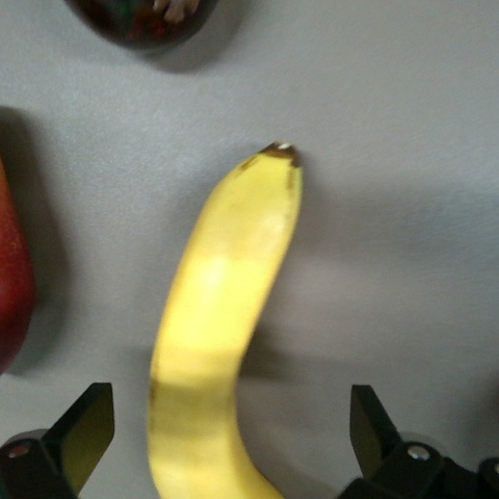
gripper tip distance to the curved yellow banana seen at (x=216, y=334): 36 mm
